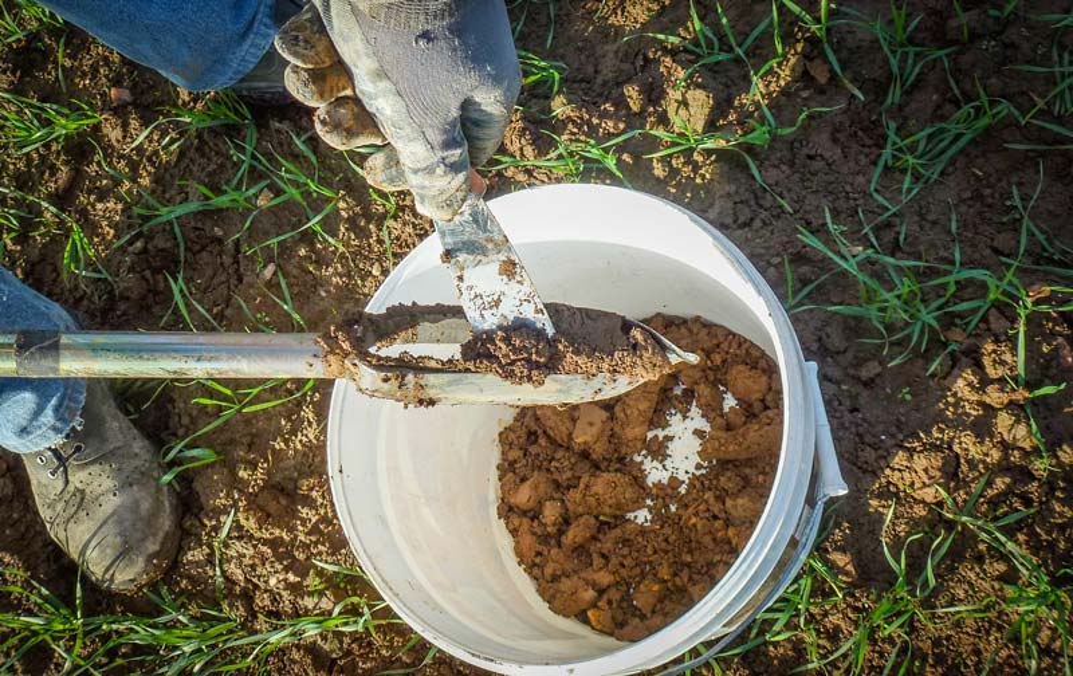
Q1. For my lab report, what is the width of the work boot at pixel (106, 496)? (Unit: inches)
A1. 3.9 inches

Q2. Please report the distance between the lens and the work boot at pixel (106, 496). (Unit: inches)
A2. 35.6 inches

